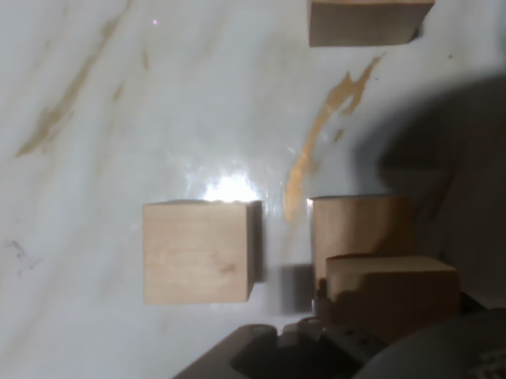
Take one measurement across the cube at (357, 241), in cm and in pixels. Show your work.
Actual size ≈ 4.9 cm
Edge pixels: (311, 243), (413, 239)
Apparent size = √((413 − 311)² + (243 − 239)²) = 102 px
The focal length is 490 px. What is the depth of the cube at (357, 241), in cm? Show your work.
Distance = focal length × actual size ÷ apparent size = 490 × 4.9 ÷ 102 = 23.5 cm
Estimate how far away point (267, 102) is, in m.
0.284
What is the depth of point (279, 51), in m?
0.284
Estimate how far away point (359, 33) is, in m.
0.265
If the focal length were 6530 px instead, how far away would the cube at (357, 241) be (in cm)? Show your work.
Distance = focal length × actual size ÷ apparent size = 6530 × 4.9 ÷ 102 = 313.7 cm
